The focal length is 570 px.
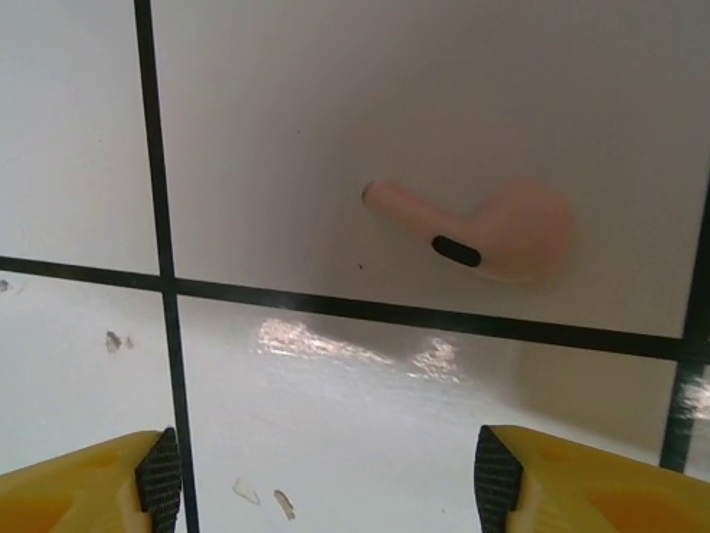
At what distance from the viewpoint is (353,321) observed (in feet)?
0.37

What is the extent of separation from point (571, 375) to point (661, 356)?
0.01 m

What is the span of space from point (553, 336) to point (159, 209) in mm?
81

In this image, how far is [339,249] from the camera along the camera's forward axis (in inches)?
4.27

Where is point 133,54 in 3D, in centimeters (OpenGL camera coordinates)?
(-4.4, 4.2, -10.9)

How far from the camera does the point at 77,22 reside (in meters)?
0.11

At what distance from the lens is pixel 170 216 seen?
0.12 meters

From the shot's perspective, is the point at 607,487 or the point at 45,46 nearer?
the point at 607,487

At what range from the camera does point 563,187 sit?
0.09 meters

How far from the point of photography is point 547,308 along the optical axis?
10.0cm

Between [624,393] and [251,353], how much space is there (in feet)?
0.23

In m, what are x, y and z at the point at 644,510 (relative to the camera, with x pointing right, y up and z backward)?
(0.036, -0.030, -0.073)

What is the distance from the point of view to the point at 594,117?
8.9 centimetres

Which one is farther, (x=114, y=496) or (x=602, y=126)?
(x=602, y=126)

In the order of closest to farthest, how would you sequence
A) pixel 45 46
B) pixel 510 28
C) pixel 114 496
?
pixel 114 496, pixel 510 28, pixel 45 46

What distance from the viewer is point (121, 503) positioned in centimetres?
6.9

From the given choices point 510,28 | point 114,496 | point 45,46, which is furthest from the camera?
point 45,46

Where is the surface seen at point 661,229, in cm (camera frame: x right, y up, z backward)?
(4.7, 0.6, -9.1)

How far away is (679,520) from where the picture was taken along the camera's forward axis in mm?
68

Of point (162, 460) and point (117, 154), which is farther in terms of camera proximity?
point (117, 154)

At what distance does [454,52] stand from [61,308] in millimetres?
109

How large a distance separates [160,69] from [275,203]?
0.04m

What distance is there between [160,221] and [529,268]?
74 mm
